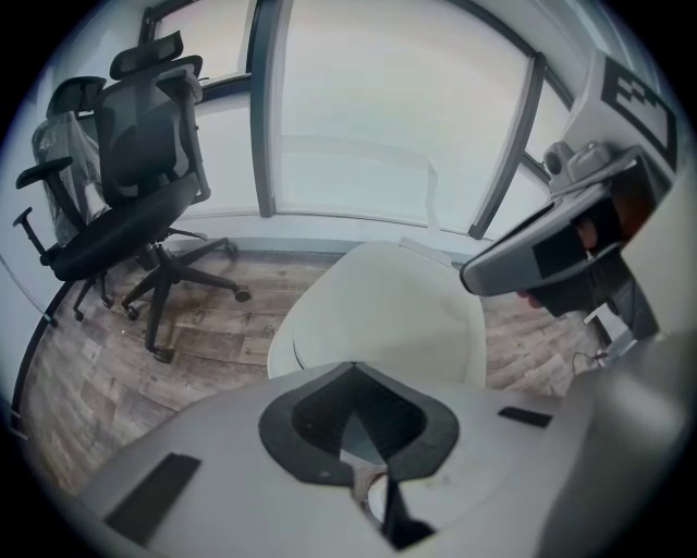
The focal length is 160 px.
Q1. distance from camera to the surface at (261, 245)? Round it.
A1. About 85 centimeters.

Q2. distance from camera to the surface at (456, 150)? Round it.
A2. About 80 centimeters.

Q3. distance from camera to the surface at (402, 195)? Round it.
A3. About 104 centimeters.

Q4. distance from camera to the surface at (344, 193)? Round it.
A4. About 101 centimeters.

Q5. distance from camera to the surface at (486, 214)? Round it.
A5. About 105 centimeters.

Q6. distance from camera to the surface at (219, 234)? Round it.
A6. About 80 centimeters.

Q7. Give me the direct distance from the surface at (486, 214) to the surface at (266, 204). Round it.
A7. About 164 centimeters.

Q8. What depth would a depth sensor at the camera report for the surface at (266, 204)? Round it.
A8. About 92 centimeters.

